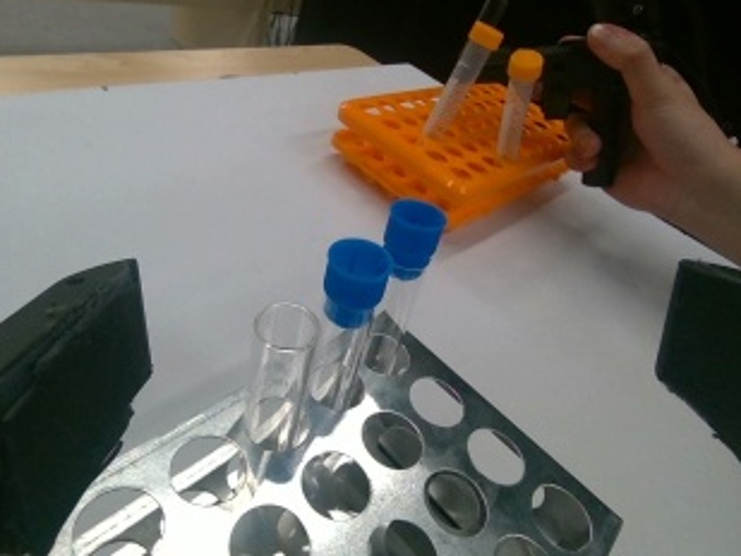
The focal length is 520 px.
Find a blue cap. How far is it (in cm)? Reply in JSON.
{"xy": [360, 262], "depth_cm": 12.9}
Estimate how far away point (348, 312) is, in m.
0.130
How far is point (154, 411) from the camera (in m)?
0.216
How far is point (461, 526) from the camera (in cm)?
14.4
